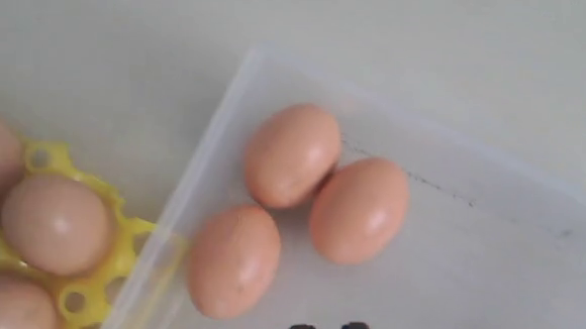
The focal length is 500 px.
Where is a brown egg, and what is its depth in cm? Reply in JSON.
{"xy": [234, 256], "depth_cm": 23.2}
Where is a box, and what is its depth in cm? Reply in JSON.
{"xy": [503, 300], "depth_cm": 26.9}
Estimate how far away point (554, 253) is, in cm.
27.2
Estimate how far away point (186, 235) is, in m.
0.274
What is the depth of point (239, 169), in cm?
28.0
